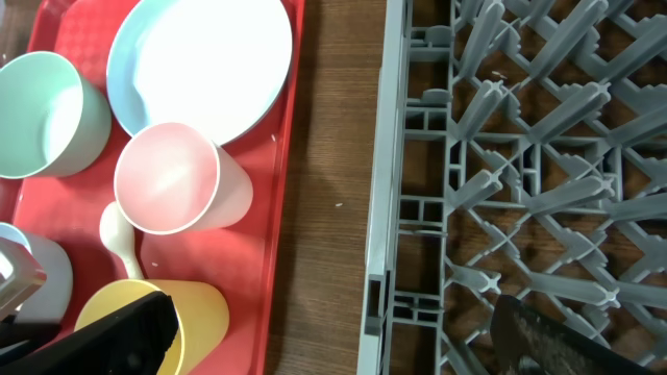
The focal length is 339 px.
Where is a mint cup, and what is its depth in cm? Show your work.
Pixel: (42, 115)
Edge pixels: (55, 53), (55, 176)
Size in pixels = 176 - 53 = 123 px
True size: about 11.5 cm
Depth = focal length * true size / size in pixels = 339 * 11.5 / 123 = 31.7 cm
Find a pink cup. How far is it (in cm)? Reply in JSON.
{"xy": [171, 178], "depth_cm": 26.9}
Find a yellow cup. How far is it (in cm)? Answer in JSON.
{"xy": [193, 306], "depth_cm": 22.8}
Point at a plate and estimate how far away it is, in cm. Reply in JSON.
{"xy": [198, 63], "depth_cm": 32.8}
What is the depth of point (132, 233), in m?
0.302
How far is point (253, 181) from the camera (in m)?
0.298
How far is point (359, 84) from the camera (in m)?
0.300
